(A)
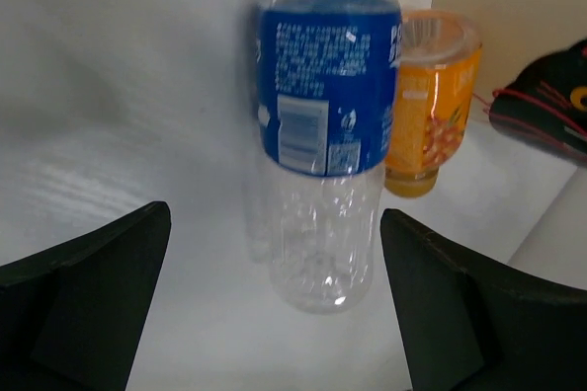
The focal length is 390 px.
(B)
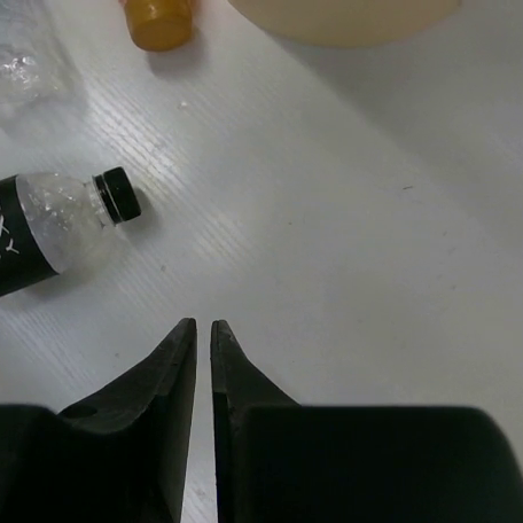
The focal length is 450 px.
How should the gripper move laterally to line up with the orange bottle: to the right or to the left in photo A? right
